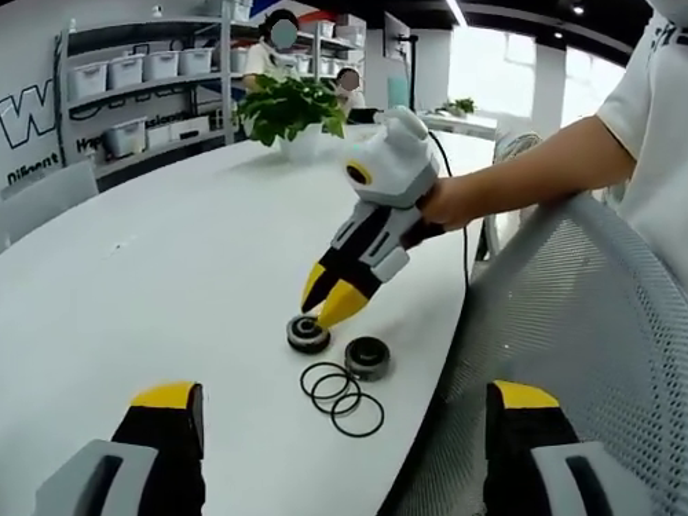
Depth of the metal wheel at <365, 357> from the viewer, in centimetres? Tell me briefly.
Answer: Approximately 25.3 cm.
